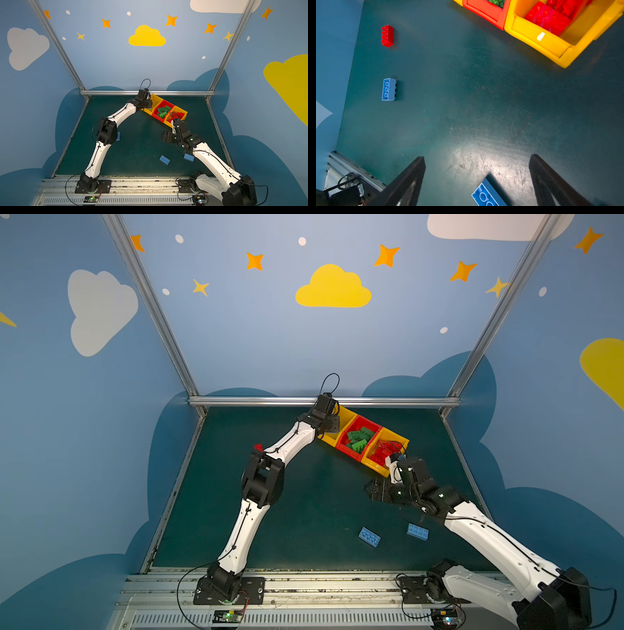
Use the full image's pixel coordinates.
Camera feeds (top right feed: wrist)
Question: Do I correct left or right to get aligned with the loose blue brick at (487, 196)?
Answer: right

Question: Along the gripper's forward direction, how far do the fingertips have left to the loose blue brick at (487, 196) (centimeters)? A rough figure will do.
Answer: 5 cm

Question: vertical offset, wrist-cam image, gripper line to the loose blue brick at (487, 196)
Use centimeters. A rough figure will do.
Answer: down 14 cm

